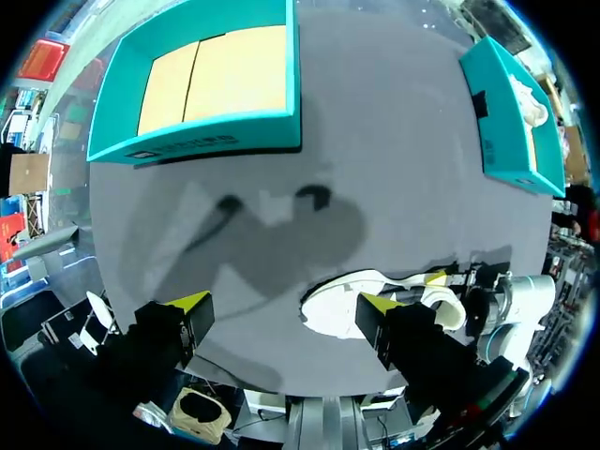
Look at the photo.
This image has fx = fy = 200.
The point at x=224, y=380 lies at roughly 41.7 cm from the camera.
The camera's distance to the point at x=307, y=355 is greater than its distance to the point at x=270, y=198 by 5.3 cm.
Of the point at x=349, y=358 and the point at x=429, y=232, nearest the camera position is the point at x=429, y=232.
As the crow flies, the point at x=349, y=358 to the point at x=446, y=172 is 43.9 cm.
